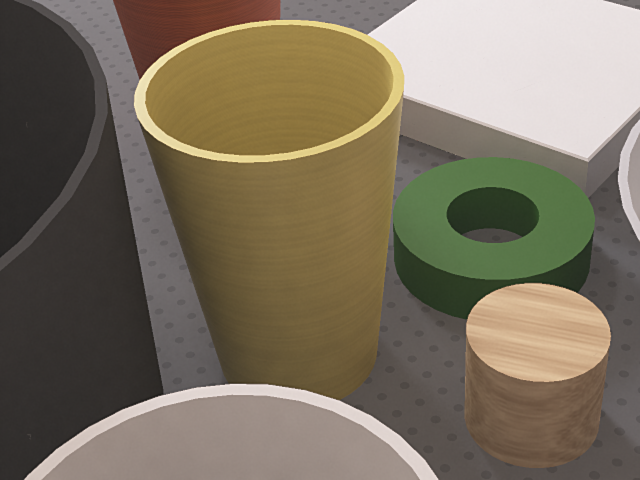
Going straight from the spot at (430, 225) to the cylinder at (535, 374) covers 94 millimetres.
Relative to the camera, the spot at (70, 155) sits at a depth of 352 millimetres.
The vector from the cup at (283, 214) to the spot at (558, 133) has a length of 170 millimetres.
